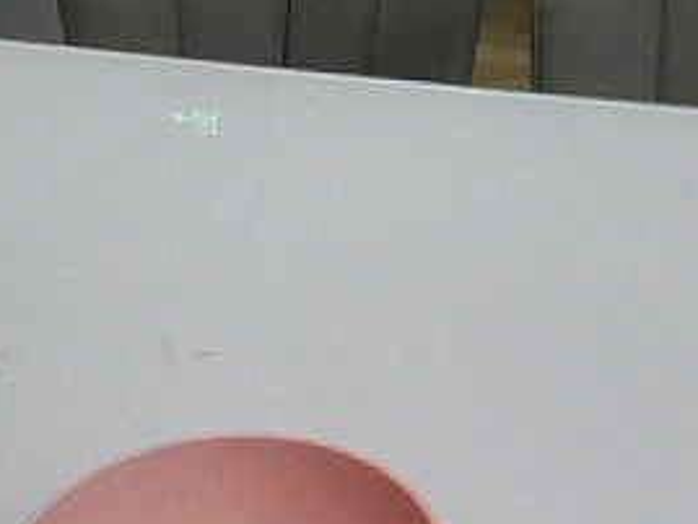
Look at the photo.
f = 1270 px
Operator: is the spot at pixel [419, 206] further away than 60 cm from cam
(Y/N)
Robot: Y
Operator: What distance is the spot at pixel [99, 302] from the camera at? Measure in centimeters.
Robot: 64.4 cm
Operator: What's the length of the vector from the spot at pixel [655, 73] to the spot at pixel [216, 237]? Measure in centimeters.
Robot: 71.0 cm
